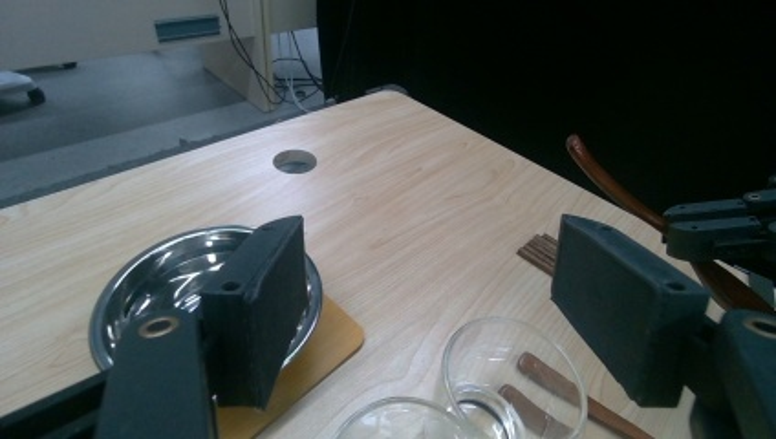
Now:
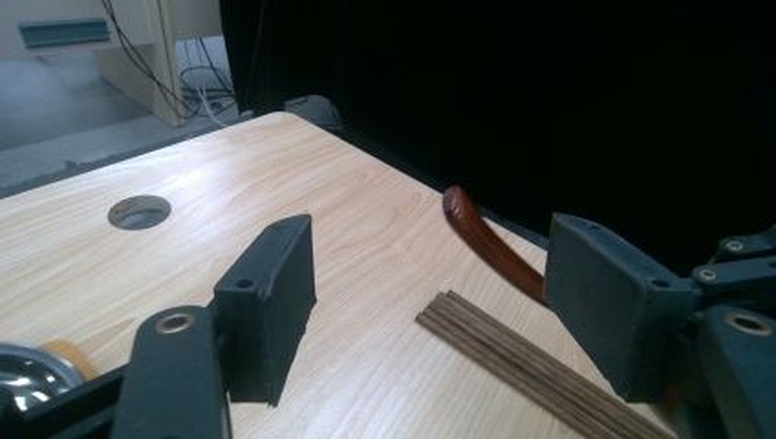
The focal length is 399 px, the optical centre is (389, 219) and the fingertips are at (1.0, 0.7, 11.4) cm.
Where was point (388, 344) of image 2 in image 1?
[497, 268]
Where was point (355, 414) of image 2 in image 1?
[475, 310]
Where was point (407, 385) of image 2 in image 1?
[513, 296]
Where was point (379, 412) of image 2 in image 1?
[494, 310]
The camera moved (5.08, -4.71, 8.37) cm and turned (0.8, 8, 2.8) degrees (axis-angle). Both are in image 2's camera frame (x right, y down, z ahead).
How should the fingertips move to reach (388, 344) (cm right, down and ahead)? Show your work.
In image 1: (497, 268)
Lens distortion: small
With the camera's turn undone = (497, 268) rotated by (-0.8, -8, -2.8) degrees = (441, 268)
Disparity in y = 268 - 344 = -76 px
Pixels from centre = 268 - 219 = 49 px
Depth = (focal length * move down - pixels from centre * move ahead) / disparity = (399 * (-4.71) - 49 * 8.37) / (-76) = (-1879.29 - 410.13) / (-76) = -2289.42 / (-76) = 30.1 cm
Right of the camera = (x - centre x) * depth / focal length = (388 - 389) * 30.1 / 399 = -0.1 cm
Down from the camera = (y - centre y) * depth / focal length = (344 - 219) * 30.1 / 399 = 9.4 cm
Offset = (right, down, depth) - fingertips = (-0.1, 9.4, 30.1) - (1.0, 0.7, 11.4) = (-1.1, 8.7, 18.7) cm
Would closing now pinch that exact spot? no
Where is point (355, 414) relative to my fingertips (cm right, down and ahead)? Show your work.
In image 1: (475, 310)
Lens distortion: small
With the camera's turn undone = (475, 310) rotated by (-0.8, -8, -2.8) degrees = (423, 311)
Disparity in y = 311 - 414 = -103 px
Pixels from centre = 311 - 219 = 92 px
Depth = (focal length * move down - pixels from centre * move ahead) / disparity = (399 * (-4.71) - 92 * 8.37) / (-103) = (-1879.29 - 770.04) / (-103) = -2649.33 / (-103) = 25.7 cm
Right of the camera = (x - centre x) * depth / focal length = (355 - 389) * 25.7 / 399 = -2.2 cm
Down from the camera = (y - centre y) * depth / focal length = (414 - 219) * 25.7 / 399 = 12.6 cm
Offset = (right, down, depth) - fingertips = (-2.2, 12.6, 25.7) - (1.0, 0.7, 11.4) = (-3.2, 11.9, 14.3) cm
Would closing now pinch that exact spot? no
